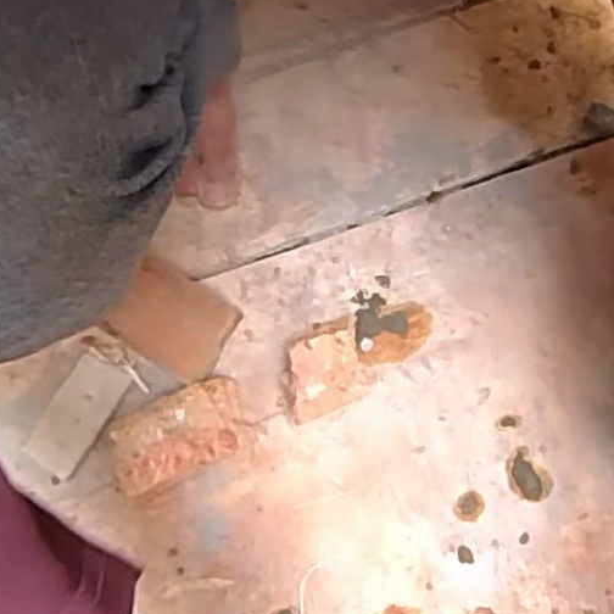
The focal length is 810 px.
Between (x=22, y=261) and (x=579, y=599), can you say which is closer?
(x=22, y=261)

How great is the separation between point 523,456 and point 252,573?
0.622 feet

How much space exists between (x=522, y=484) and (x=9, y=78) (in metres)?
0.43

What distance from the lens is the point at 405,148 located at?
0.58 meters

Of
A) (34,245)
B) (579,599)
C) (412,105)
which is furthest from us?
(412,105)

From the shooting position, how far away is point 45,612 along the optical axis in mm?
263

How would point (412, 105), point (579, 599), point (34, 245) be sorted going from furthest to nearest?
point (412, 105) > point (579, 599) > point (34, 245)

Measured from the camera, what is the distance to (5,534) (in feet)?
0.90

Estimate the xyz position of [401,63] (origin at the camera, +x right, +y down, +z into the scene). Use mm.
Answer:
(71, -183, 590)

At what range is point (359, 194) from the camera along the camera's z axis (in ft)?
1.89

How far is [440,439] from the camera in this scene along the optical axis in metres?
0.55

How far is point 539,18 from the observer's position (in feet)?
1.90

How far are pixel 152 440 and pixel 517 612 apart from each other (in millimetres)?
253

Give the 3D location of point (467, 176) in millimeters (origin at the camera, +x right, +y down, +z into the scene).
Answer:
(116, -94, 572)

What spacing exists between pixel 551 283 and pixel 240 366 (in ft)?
0.72

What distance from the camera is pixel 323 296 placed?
572 mm

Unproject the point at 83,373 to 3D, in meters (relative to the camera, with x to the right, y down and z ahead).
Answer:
(-0.147, 0.042, 0.571)

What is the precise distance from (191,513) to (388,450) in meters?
0.13

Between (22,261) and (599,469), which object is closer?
(22,261)

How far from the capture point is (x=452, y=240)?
56.4 cm

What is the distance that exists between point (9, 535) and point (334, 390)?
264mm

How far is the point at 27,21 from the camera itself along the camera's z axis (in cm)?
21.2
